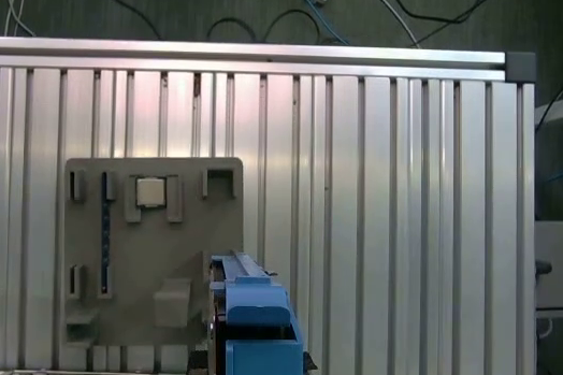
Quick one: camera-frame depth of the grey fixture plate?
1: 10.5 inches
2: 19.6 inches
2: 19.6 inches
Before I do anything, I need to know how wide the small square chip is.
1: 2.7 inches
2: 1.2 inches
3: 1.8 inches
2: 1.2 inches
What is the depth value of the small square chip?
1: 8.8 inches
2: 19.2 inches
2: 19.2 inches
